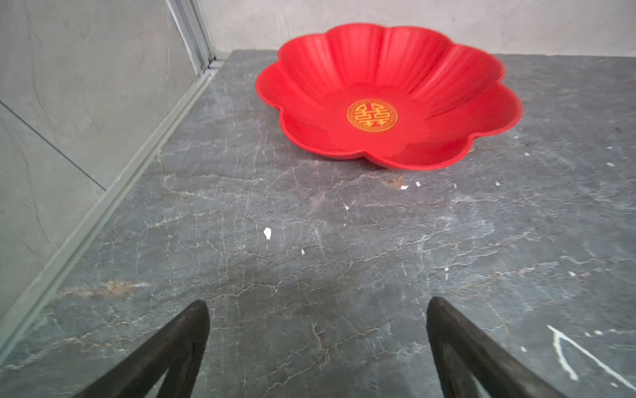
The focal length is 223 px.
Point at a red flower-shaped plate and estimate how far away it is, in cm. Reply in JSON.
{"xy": [378, 62], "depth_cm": 30.7}
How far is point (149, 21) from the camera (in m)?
0.33
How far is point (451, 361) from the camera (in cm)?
7.8
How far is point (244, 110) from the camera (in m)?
0.29
